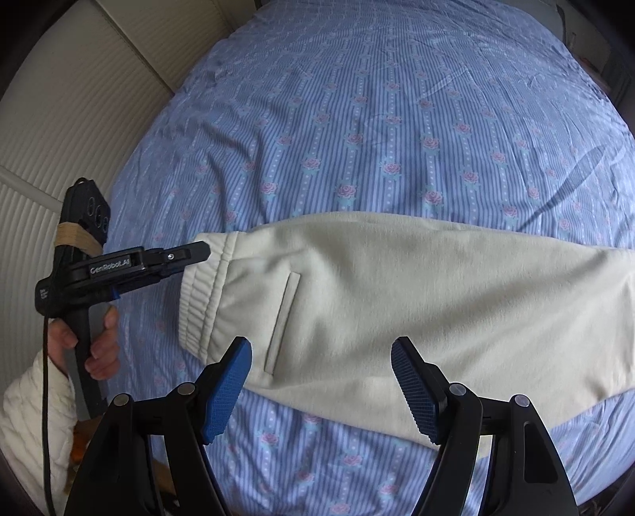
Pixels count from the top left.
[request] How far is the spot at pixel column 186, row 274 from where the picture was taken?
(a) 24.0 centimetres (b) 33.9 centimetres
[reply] a
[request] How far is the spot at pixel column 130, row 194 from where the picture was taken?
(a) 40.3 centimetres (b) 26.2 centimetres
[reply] a
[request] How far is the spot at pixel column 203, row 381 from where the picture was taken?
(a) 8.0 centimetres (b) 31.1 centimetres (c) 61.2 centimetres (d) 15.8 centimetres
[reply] a
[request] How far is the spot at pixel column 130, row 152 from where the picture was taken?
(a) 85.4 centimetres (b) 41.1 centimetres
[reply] a
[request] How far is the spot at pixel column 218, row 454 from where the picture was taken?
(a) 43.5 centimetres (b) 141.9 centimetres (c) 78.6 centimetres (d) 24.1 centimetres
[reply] d
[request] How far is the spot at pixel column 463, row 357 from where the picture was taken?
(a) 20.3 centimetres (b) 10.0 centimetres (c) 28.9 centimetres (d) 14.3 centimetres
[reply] a
